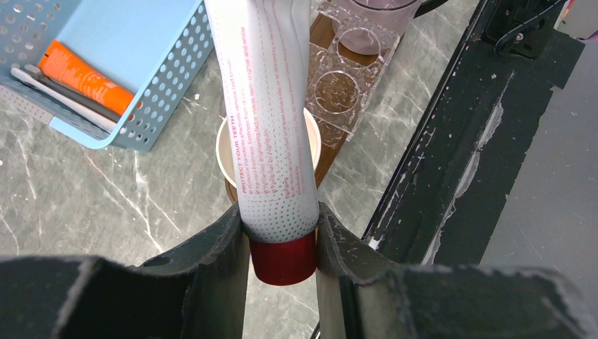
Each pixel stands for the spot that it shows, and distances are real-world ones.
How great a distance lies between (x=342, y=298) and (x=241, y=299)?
64 millimetres

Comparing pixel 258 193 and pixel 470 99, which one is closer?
pixel 258 193

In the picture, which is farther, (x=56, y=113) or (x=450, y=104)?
(x=450, y=104)

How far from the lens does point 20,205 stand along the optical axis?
364 millimetres

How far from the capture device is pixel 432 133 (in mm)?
359

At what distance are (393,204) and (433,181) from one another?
0.178ft

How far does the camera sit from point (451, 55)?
37.3 centimetres

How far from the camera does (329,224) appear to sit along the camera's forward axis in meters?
0.108

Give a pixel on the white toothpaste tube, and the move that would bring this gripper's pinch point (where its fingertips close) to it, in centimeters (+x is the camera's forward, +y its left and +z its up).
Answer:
(271,106), offset (-5.1, 0.2, 3.8)

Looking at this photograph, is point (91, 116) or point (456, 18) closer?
point (91, 116)

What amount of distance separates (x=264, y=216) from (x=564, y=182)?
0.393 m

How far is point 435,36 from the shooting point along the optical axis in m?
0.378

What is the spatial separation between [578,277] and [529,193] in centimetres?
10.2

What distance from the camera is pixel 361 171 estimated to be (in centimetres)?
35.6

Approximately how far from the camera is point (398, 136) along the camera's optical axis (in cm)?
36.1

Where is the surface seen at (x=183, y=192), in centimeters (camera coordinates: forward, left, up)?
(36.0, 13.6, -2.5)

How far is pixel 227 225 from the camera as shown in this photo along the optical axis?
106 millimetres

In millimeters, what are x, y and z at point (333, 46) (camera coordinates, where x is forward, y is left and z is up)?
(266, -31, 110)
